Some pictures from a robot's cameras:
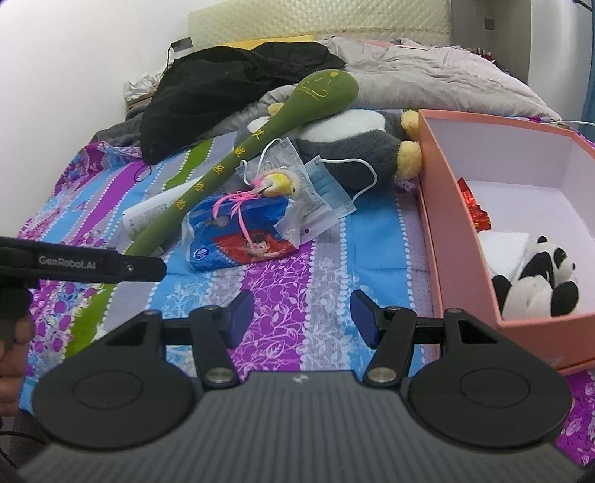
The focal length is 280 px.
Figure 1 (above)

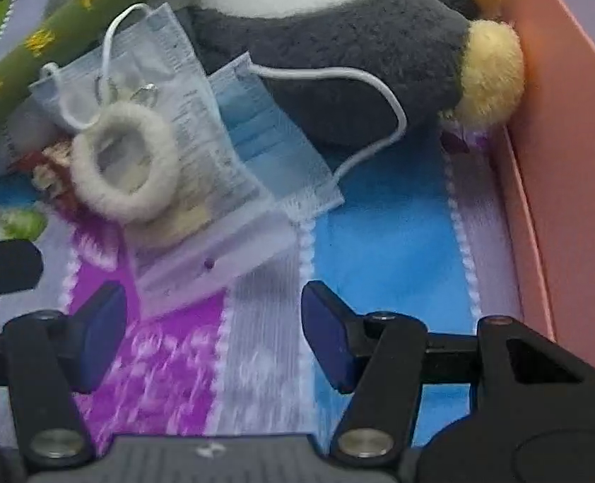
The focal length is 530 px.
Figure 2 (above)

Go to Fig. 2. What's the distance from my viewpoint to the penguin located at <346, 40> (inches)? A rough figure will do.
9 inches
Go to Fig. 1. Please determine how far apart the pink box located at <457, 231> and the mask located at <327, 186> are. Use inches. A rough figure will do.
8 inches
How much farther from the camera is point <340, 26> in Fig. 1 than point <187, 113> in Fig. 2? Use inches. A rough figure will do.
47 inches
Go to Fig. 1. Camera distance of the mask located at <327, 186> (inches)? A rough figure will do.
15 inches
